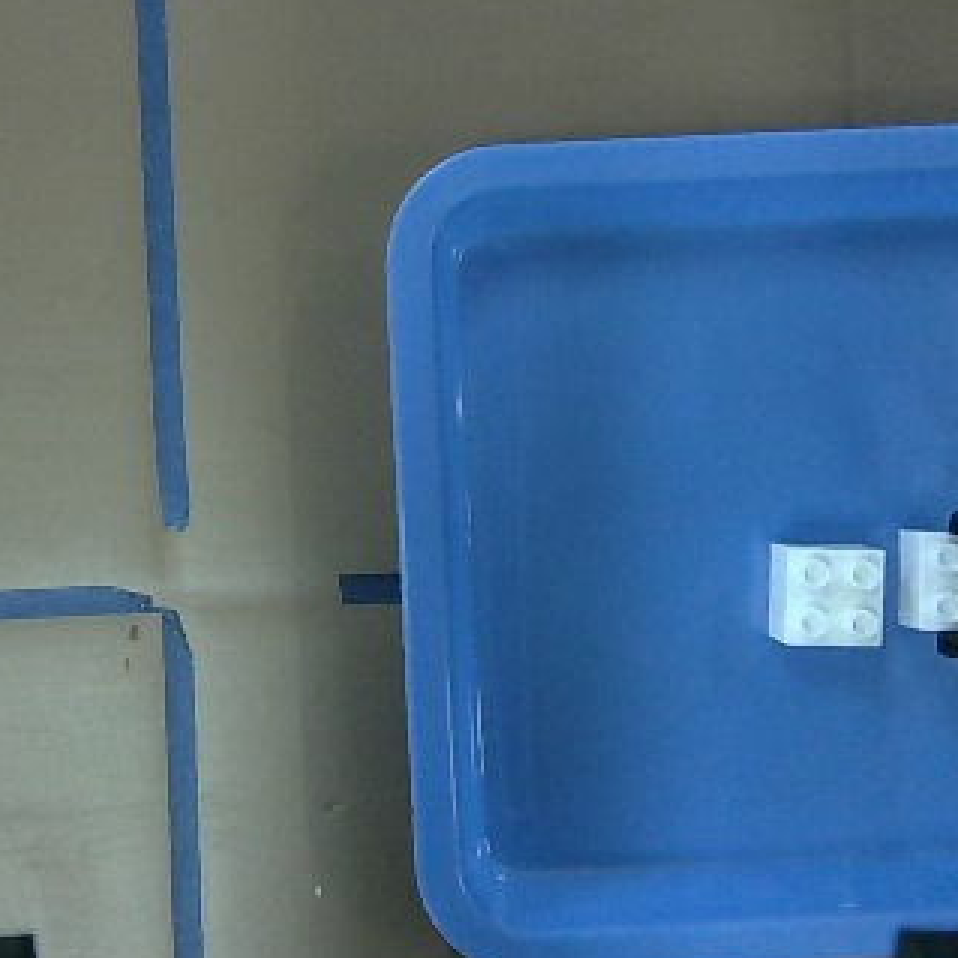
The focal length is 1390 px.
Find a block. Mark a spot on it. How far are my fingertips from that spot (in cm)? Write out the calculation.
Where the fingertips would meet: pixel (472, 945), depth ≈ 16.0 cm
Block: pixel (827, 584), depth ≈ 45.4 cm
Ahead = object depth - fingertip depth = 45.4 - 16.0 = 29.4 cm
Right of the fingertips ≈ 13.8 cm
Down from the fingertips ≈ -1.1 cm
Total distance = √(ahead² + right² + down²) = √(29.4² + 13.8² + (-1.1)²) = 32.5 cm
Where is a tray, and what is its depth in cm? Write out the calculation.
Position in the image: (680, 352)
Opposite edges: (849, 133), (886, 952)
Span in the image = √((886 - 849)² + (952 - 133)²) = 820 px
Actual span ≈ 26.2 cm
Depth = focal length · actual span / span in the image = 1390 · 26.2 / 820 = 44.4 cm
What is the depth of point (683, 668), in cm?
47.5
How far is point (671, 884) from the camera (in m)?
0.469
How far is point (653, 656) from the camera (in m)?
0.474
